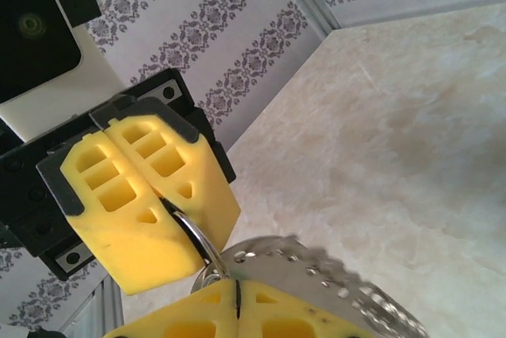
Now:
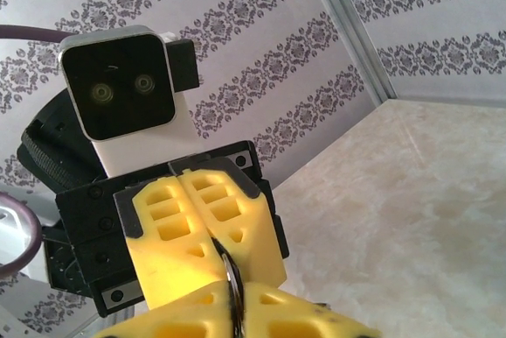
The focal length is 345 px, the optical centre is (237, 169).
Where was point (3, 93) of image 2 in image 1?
out of view
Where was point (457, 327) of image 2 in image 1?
[420, 223]
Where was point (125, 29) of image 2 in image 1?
moved
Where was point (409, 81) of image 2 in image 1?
[349, 8]
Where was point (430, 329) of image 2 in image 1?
[396, 232]
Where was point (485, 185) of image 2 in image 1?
[431, 88]
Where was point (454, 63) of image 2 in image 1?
out of view
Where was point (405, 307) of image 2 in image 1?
[371, 218]
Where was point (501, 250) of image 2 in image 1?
[451, 144]
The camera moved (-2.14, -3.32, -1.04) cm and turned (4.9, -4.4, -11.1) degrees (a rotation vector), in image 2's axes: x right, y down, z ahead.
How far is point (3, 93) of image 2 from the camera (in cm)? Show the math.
In image 1: out of view, so can't triangulate
Estimated depth ≈ 62.5 cm
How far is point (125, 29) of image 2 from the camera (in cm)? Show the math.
In image 1: it moved, so can't triangulate
Estimated depth ≈ 15.1 cm
